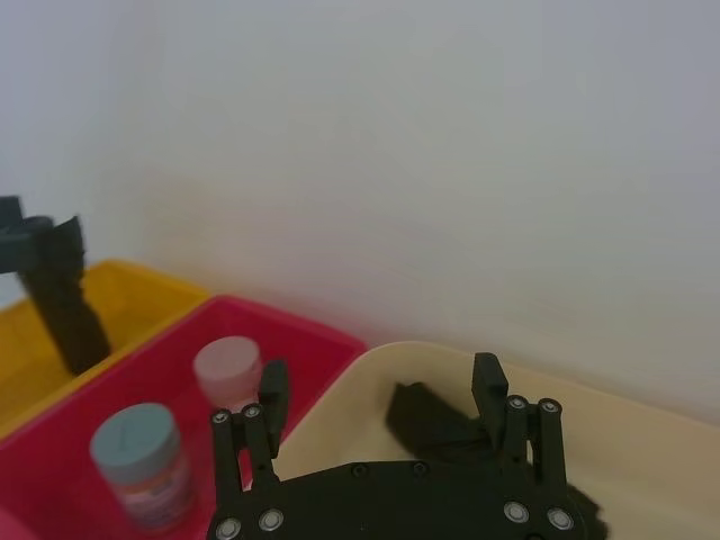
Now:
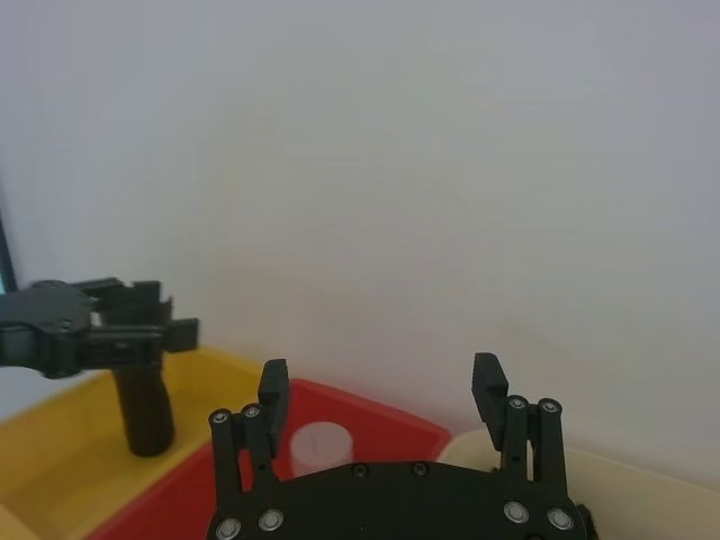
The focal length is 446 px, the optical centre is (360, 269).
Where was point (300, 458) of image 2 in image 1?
[204, 374]
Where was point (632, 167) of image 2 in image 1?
[549, 35]
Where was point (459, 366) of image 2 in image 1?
[383, 276]
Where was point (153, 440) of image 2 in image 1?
[86, 358]
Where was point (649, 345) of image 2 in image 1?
[569, 248]
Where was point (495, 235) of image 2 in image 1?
[406, 130]
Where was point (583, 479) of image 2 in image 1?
hidden
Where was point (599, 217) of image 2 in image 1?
[514, 102]
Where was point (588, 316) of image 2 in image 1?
[507, 218]
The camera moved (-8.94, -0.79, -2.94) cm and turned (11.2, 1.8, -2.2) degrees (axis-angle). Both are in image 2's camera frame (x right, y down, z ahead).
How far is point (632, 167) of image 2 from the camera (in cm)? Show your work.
Match in image 1: (549, 35)
Lens distortion: small
Without the rotation = (549, 35) rotated by (-11.2, -1.8, 2.2) degrees = (526, 145)
Disparity in x = 526 - 632 = -106 px
Pixels from centre = 526 - 360 = 166 px
Depth = (focal length · move right - pixels from centre · move ahead) / disparity = (446 · (-8.94) - 166 · (-2.94)) / (-106) = (-3987.24 - (-488.04)) / (-106) = -3499.2 / (-106) = 33.0 cm
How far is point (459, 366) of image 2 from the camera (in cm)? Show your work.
Match in image 1: (383, 276)
Lens distortion: small
Without the rotation = (383, 276) rotated by (-11.2, -1.8, 2.2) degrees = (367, 365)
Disparity in x = 367 - 459 = -92 px
Pixels from centre = 367 - 360 = 7 px
Depth = (focal length · move right - pixels from centre · move ahead) / disparity = (446 · (-8.94) - 7 · (-2.94)) / (-92) = (-3987.24 - (-20.58)) / (-92) = -3966.66 / (-92) = 43.1 cm
